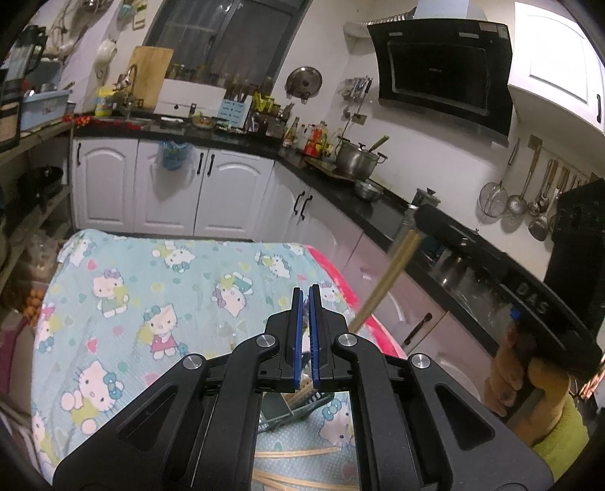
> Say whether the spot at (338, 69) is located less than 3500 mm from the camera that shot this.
yep
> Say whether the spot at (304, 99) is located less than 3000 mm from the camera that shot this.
yep
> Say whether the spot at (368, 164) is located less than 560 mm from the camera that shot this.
nope
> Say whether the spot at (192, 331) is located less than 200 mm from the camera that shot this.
nope
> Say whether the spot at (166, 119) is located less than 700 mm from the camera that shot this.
nope
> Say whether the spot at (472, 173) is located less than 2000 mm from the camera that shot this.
yep
